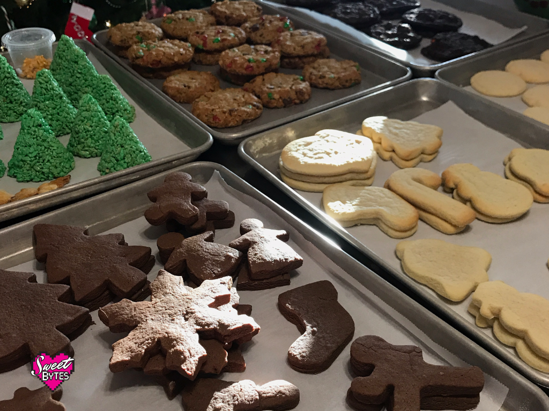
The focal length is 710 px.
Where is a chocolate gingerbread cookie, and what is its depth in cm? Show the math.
Location: (316, 326)
Opposite edges: (312, 283), (320, 372)
Span in pixels = sqrt((320 - 312)^2 + (372 - 283)^2) = 89 px
Real span: about 7.0 cm
Distance = focal length * real span / span in pixels = 710 * 7.0 / 89 = 55.8 cm
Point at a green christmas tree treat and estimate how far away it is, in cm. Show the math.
Location: (38, 152)
Opposite edges: (27, 111), (46, 180)
Span in pixels = sqrt((46 - 27)^2 + (180 - 111)^2) = 72 px
Real span: about 7.2 cm
Distance = focal length * real span / span in pixels = 710 * 7.2 / 72 = 71.0 cm
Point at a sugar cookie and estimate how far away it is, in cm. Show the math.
Location: (444, 266)
Opposite edges: (397, 253), (487, 276)
Span in pixels = sqrt((487 - 397)^2 + (276 - 253)^2) = 93 px
Real span: about 7.8 cm
Distance = focal length * real span / span in pixels = 710 * 7.8 / 93 = 59.5 cm
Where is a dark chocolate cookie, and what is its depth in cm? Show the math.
Location: (453, 46)
Opposite edges: (421, 50), (491, 44)
Span in pixels = sqrt((491 - 421)^2 + (50 - 44)^2) = 70 px
Real span: about 9.3 cm
Distance = focal length * real span / span in pixels = 710 * 9.3 / 70 = 94.3 cm
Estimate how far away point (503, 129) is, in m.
0.785
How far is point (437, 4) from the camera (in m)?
1.096
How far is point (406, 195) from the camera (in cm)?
66.8
